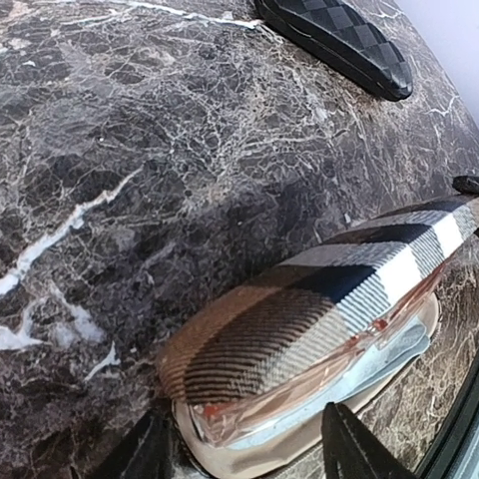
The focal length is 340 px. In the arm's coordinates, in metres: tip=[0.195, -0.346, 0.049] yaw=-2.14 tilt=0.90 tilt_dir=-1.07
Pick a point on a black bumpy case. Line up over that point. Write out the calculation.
Black bumpy case: pixel (326, 27)
Spot straight below the gripper: (216, 413)
Gap right in the image ≈ 0.075 m
Gap up in the image ≈ 0.235 m
Image right, in the arm's axes = (cos(yaw), sin(yaw)) = (cos(-2.14), sin(-2.14)) = (-0.539, -0.842)
Image up, in the arm's axes = (-sin(yaw), cos(yaw)) = (0.842, -0.539)
Move = gap right · image right + gap up · image up = 0.075 · (-0.539, -0.842) + 0.235 · (0.842, -0.539) = (0.157, -0.190) m
Goal = tip + move = (0.195, -0.346) + (0.157, -0.190) = (0.352, -0.536) m
Distance to move = √(0.157² + (-0.190)²) = 0.246 m
Lined up already (within 0.02 m)? 0.246 ≥ 0.02, so no
